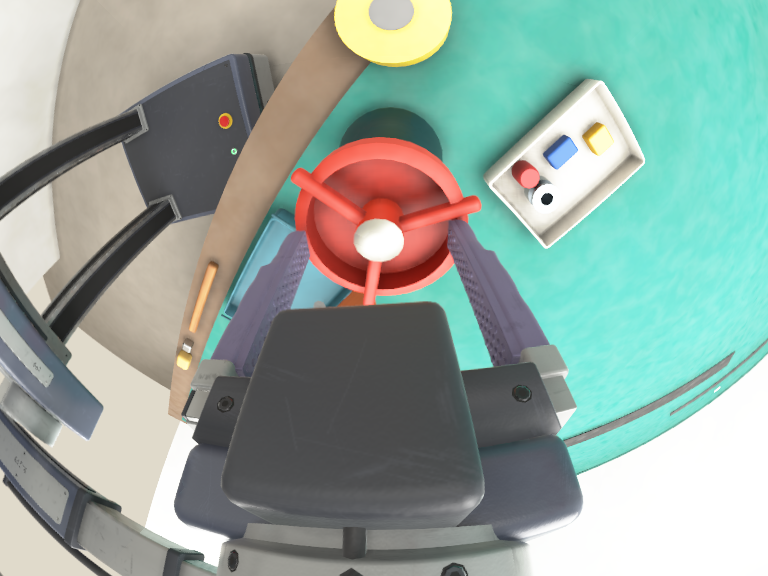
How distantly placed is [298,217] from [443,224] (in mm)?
90

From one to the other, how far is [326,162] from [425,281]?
0.317 feet

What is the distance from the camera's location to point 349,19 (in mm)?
185

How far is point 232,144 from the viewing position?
713 mm

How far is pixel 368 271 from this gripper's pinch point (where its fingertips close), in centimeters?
2.7

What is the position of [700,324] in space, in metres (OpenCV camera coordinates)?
(0.815, 0.094, 0.441)

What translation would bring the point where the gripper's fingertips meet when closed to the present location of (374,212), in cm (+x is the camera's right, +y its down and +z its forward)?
(-0.1, -1.3, -0.7)

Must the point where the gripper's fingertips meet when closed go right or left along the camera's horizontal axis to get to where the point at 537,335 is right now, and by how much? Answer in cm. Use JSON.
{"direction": "right", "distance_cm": 5.2}

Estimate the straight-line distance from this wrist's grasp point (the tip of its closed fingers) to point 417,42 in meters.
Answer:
0.188

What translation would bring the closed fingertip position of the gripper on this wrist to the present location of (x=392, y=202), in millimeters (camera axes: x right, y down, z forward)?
(9, -23, 7)

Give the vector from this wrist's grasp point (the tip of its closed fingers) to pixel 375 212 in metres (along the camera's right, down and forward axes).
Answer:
(-0.001, -0.013, -0.007)

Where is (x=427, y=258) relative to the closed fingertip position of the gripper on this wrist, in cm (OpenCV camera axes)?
(3.4, 0.8, 3.5)

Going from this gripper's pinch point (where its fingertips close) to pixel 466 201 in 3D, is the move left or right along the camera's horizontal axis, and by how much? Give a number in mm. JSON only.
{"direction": "right", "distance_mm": 49}

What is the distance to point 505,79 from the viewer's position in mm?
231

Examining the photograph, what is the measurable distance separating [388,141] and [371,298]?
102mm

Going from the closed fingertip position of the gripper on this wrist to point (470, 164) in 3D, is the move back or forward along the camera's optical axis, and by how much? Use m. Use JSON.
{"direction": "forward", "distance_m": 0.131}

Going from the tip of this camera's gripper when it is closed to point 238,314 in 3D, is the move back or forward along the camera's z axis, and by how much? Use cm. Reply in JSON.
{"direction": "back", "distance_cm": 6.4}

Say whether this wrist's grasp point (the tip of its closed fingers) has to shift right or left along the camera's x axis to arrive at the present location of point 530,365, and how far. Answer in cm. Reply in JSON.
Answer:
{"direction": "right", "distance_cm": 3.9}

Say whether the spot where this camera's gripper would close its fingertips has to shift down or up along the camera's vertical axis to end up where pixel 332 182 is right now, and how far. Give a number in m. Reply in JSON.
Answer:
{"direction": "up", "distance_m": 0.035}

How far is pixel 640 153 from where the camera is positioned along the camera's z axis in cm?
22.6
